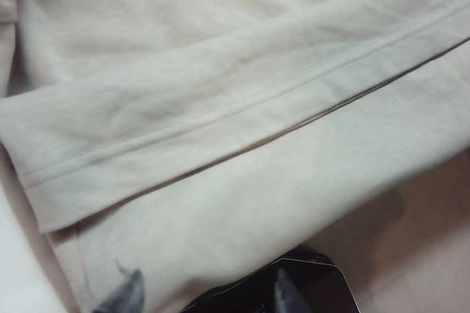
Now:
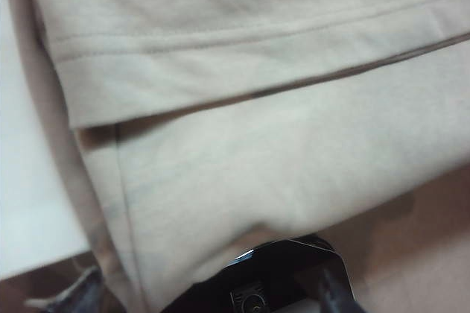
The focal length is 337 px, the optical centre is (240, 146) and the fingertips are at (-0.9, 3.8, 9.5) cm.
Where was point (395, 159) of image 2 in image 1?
[304, 207]
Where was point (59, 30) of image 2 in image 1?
[24, 168]
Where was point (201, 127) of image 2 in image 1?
[142, 209]
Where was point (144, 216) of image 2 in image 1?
[101, 289]
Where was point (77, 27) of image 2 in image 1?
[36, 163]
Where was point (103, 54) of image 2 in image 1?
[57, 177]
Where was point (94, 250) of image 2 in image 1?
out of view
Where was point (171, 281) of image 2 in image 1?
out of view
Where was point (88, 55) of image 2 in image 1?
[46, 181]
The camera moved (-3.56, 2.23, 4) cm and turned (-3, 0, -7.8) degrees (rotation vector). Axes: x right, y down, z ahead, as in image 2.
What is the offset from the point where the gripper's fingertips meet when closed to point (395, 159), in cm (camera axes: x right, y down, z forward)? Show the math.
Match in image 1: (304, 207)
Lens distortion: small
With the camera's turn undone = (304, 207) rotated by (3, 0, 7.8) degrees = (296, 197)
Shift in x = 296 − 395 = -99 px
Pixels from centre = 296 − 240 = 56 px
Depth = (focal length × move right − pixels from centre × move ahead) ÷ shift = (337 × (-3.56) − 56 × 4) ÷ (-99) = (-1199.72 − 224) ÷ (-99) = -1423.72 ÷ (-99) = 14.4 cm
Right of the camera = (x − centre x) × depth ÷ focal length = (395 − 240) × 14.4 ÷ 337 = 6.6 cm
Down from the camera = (y − centre y) × depth ÷ focal length = (159 − 146) × 14.4 ÷ 337 = 0.6 cm
From the fingertips = (right, down, depth) − fingertips = (6.6, 0.6, 14.4) − (-0.9, 3.8, 9.5) = (7.5, -3.2, 4.9) cm
Between the fingers? no
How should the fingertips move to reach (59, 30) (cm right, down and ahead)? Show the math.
Match in image 1: (24, 168)
Lens distortion: small
With the camera's turn undone = (24, 168) rotated by (3, 0, 7.8) degrees = (24, 121)
Shift in y = 121 − 30 = 91 px
Pixels from centre = 121 − 146 = -25 px
Depth = (focal length × move down − pixels from centre × move ahead) ÷ shift = (337 × 2.23 − (-25) × 4) ÷ 91 = (751.51 − (-100)) ÷ 91 = 851.51 ÷ 91 = 9.4 cm
Right of the camera = (x − centre x) × depth ÷ focal length = (59 − 240) × 9.4 ÷ 337 = -5.0 cm
Down from the camera = (y − centre y) × depth ÷ focal length = (30 − 146) × 9.4 ÷ 337 = -3.2 cm
From the fingertips = (right, down, depth) − fingertips = (-5.0, -3.2, 9.4) − (-0.9, 3.8, 9.5) = (-4.1, -7.0, -0.1) cm
Between the fingers? no
